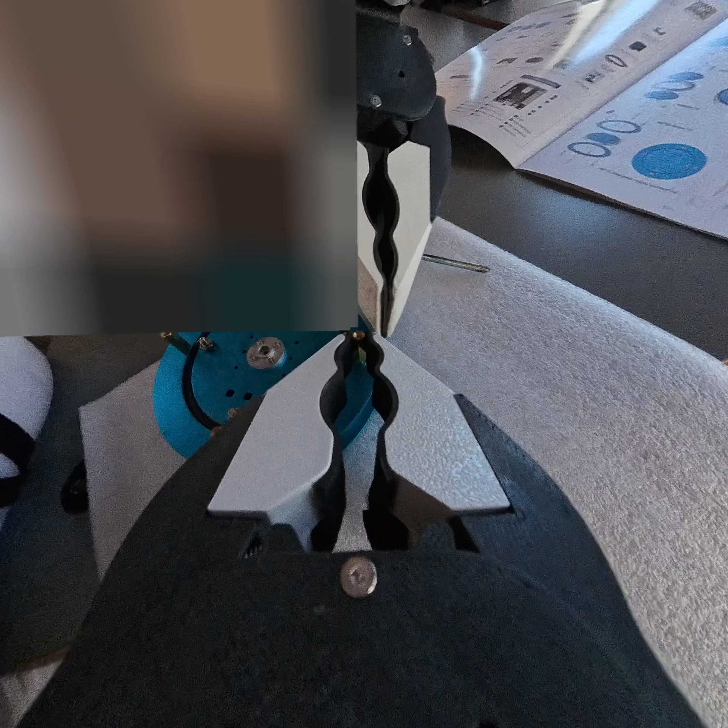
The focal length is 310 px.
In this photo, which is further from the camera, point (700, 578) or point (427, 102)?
point (427, 102)

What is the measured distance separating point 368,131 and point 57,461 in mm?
269

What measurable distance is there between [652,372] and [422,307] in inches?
4.54

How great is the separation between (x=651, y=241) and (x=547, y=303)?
0.262ft

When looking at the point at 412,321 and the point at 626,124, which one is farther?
the point at 626,124

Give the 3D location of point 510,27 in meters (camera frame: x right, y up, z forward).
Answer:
(0.180, 0.415, 0.376)

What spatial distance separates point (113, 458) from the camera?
0.584 feet

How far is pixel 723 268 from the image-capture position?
0.537 ft

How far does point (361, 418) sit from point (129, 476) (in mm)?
138

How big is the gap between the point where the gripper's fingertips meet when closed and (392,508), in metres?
0.093

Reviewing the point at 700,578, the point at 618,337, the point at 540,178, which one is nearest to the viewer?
the point at 700,578

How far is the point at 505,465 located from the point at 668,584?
0.095 m

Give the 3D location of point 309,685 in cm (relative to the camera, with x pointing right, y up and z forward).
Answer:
(-0.7, -4.2, 4.0)

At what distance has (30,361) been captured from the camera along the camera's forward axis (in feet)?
0.663

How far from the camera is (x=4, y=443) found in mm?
166

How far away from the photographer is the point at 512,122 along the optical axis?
0.848ft

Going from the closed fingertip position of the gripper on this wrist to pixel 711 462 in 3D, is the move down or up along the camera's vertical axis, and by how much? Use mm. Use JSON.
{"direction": "down", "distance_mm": 52}

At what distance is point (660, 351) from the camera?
14.5 centimetres

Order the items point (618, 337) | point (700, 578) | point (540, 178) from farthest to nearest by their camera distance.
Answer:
point (540, 178) → point (618, 337) → point (700, 578)

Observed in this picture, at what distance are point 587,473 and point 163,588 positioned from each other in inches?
5.80

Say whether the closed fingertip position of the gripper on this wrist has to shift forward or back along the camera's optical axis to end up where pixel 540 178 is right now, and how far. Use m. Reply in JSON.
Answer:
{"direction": "forward", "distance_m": 0.082}

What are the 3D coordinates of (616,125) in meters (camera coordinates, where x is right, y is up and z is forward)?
(0.197, 0.186, 0.239)

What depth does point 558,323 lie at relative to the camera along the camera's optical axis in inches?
6.46

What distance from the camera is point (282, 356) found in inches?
6.20

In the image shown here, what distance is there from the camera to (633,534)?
0.375 ft

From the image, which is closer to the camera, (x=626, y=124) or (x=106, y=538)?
(x=106, y=538)

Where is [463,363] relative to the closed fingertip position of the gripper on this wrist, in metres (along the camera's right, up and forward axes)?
(0.055, -0.013, 0.011)
